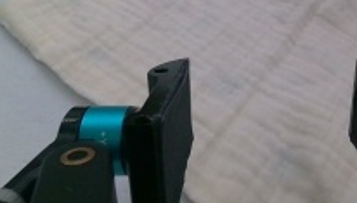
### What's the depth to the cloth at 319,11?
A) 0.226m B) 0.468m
A)

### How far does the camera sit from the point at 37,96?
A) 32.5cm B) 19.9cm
B)

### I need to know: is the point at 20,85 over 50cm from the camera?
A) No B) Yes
A)

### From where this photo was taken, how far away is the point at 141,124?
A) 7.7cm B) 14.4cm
A)

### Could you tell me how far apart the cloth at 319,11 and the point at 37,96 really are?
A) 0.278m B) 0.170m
B)

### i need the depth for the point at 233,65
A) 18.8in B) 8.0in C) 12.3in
B)

